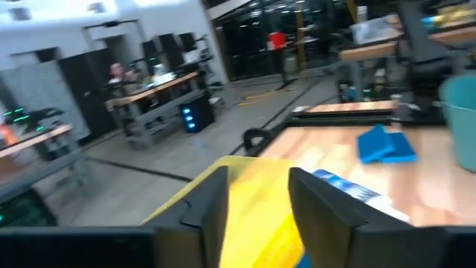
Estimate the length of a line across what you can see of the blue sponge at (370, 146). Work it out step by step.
Actual span ≈ 7.3 cm
Opposite edges: (358, 154), (389, 135)
Span in the image = √((389 - 358)² + (154 - 135)²) = 36 px
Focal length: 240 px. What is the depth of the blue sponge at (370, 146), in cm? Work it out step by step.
Distance from the camera = focal length × actual span / span in the image = 240 × 7.3 / 36 = 48.7 cm
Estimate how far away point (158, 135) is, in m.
4.125
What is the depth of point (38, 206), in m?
2.172
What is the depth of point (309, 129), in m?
0.739
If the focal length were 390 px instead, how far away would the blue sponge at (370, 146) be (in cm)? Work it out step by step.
Distance from the camera = focal length × actual span / span in the image = 390 × 7.3 / 36 = 79.1 cm
